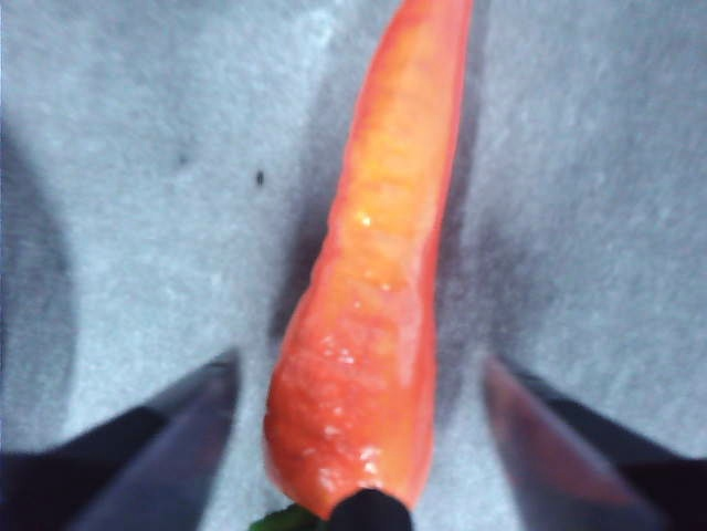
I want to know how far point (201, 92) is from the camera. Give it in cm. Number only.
15.1
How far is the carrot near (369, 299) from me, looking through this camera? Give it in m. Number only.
0.109
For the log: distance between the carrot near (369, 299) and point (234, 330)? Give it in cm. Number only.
5.8
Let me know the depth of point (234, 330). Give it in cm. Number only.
14.9
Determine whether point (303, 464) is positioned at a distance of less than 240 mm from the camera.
yes
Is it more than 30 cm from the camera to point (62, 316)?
no
